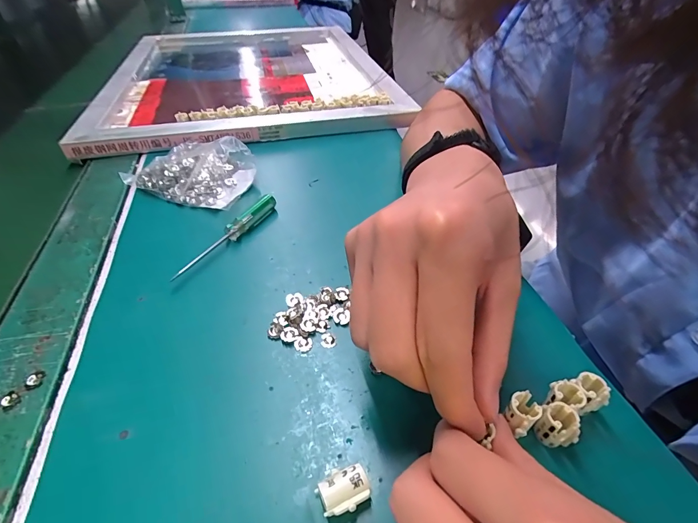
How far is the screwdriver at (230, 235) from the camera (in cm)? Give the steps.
Opposite edges: (171, 281), (274, 198)
Actual span across the view: about 10.9 cm
Apparent span = sqrt((274 - 171)^2 + (281 - 198)^2) = 132 px
Focal length: about 360 px
Distance = focal length * actual span / apparent span = 360 * 10.9 / 132 = 29.7 cm
